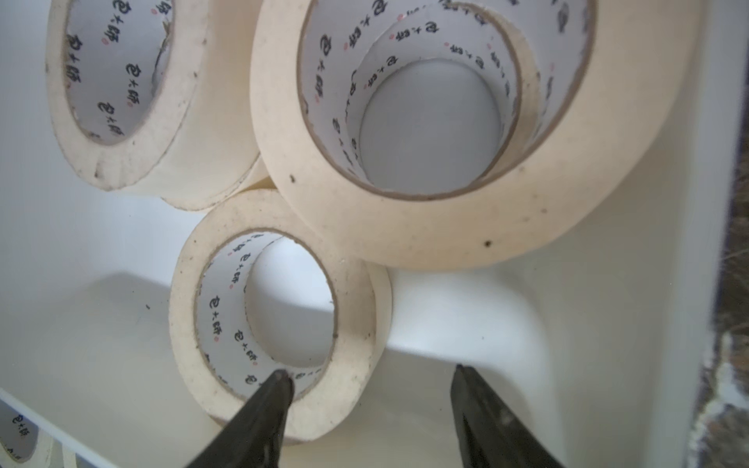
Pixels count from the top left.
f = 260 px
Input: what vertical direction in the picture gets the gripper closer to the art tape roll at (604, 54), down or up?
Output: Up.
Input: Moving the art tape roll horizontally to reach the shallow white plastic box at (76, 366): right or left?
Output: Left.
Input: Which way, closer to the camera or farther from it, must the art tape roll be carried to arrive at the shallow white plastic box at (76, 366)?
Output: Farther.
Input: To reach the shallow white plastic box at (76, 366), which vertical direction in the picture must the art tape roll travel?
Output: Down.
